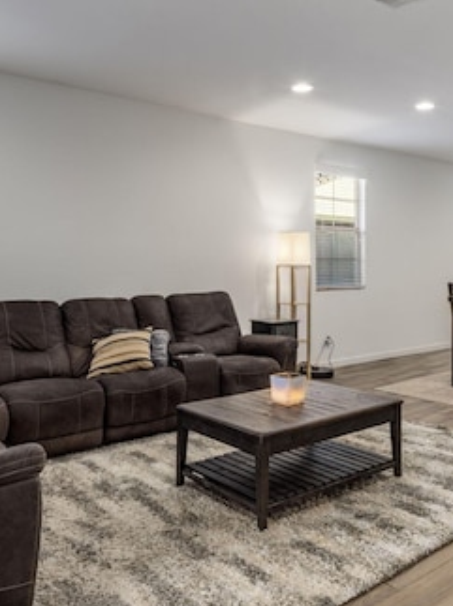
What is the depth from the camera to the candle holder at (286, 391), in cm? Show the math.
Edges: (269, 387), (307, 387)
Real size across the view: about 20.4 cm
Size in pixels = 307 - 269 = 38 px
Focal length: about 600 px
Depth = focal length * real size / size in pixels = 600 * 20.4 / 38 = 322.1 cm
